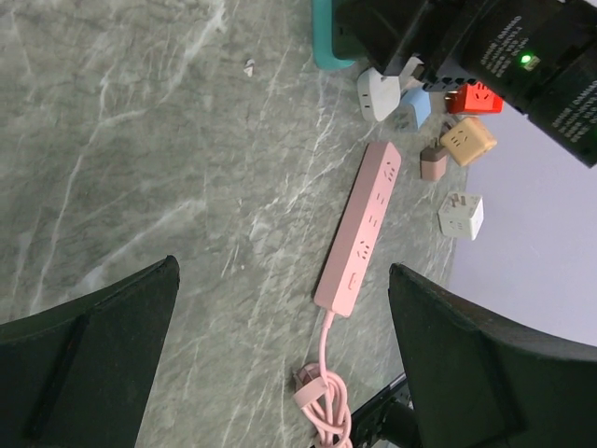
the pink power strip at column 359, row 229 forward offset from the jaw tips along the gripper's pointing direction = 16.7 cm.
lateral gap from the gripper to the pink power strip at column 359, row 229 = 7.1 cm to the right.
